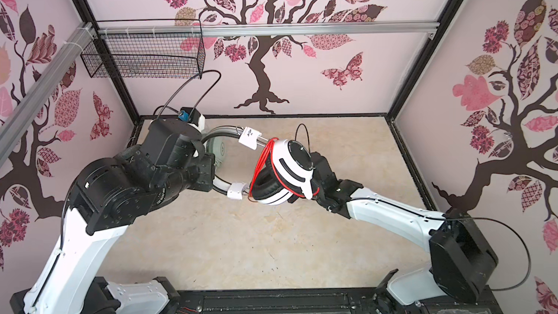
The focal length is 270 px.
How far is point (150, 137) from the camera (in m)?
0.364
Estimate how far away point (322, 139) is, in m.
1.163
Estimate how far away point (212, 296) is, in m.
0.787
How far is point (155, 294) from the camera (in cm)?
60.3
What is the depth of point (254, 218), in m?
0.924
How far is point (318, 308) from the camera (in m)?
0.769
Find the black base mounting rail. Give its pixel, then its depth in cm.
(227, 308), 76.9 cm
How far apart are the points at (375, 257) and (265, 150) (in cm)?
62.4
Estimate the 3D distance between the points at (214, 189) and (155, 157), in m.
0.236
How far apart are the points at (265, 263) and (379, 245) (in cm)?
36.7
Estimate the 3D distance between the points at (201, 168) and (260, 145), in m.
0.112
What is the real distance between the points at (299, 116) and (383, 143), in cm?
36.9
